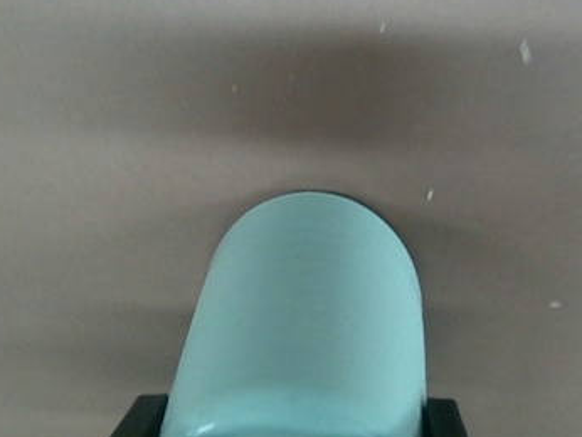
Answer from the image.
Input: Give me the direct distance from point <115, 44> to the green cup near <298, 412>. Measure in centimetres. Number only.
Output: 11.7
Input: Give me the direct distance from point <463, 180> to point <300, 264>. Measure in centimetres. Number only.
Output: 5.7
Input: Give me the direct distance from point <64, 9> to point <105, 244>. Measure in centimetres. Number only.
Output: 7.1
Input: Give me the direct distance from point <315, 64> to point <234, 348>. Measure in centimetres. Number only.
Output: 8.3
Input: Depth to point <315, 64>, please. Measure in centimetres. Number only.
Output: 18.3
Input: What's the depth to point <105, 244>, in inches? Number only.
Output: 8.2
